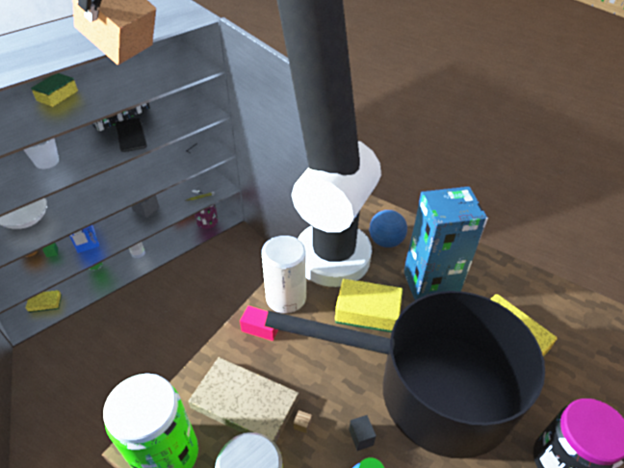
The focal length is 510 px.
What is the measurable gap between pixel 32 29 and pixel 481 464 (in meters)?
1.441

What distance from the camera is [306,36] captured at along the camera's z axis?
2.012ft

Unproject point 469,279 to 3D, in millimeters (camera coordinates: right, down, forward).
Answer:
(277, 80, 892)

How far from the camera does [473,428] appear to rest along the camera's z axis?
0.598m

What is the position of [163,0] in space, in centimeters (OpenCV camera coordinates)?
(-42.3, -66.4, 150.0)

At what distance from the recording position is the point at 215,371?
0.740 metres

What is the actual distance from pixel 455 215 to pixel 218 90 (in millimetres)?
1103

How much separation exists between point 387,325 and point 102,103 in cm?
103.4

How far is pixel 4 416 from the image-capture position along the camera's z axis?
54.56 inches

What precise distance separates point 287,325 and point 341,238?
8.54 inches

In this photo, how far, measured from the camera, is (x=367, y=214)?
1.006 metres

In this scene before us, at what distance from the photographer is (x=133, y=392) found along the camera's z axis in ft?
1.911

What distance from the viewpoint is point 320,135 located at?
2.298 ft

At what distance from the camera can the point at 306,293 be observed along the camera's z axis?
86.9 centimetres

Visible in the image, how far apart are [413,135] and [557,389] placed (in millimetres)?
1777

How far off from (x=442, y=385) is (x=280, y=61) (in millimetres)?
886

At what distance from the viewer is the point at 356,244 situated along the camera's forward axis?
90.2 cm

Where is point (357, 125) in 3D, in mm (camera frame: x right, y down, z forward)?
(216, -508, 2430)
